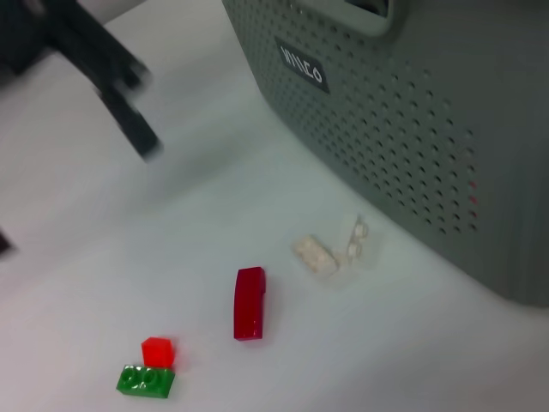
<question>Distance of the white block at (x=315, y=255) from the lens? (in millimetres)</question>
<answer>333 mm</answer>
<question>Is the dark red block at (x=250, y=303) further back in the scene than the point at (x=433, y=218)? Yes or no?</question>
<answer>yes</answer>
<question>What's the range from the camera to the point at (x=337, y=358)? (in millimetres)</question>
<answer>291 mm</answer>
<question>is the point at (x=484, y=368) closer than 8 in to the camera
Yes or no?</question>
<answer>no</answer>
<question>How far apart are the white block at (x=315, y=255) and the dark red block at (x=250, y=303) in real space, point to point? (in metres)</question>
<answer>0.052 m</answer>
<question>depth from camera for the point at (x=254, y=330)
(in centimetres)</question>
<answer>30.6 cm</answer>
